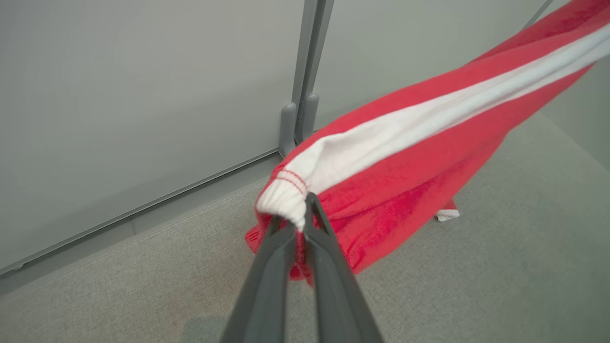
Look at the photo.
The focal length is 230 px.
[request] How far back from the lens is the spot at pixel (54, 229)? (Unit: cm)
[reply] About 39.7 centimeters.
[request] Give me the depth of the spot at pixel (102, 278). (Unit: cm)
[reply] It's about 23.6 centimeters away.
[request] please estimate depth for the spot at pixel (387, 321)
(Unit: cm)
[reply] Close to 24.8 centimeters.
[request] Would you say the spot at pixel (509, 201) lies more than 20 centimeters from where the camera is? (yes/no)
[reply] yes
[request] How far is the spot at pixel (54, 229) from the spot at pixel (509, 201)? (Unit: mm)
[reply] 798 millimeters
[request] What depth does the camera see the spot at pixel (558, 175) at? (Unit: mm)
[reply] About 459 millimeters from the camera.
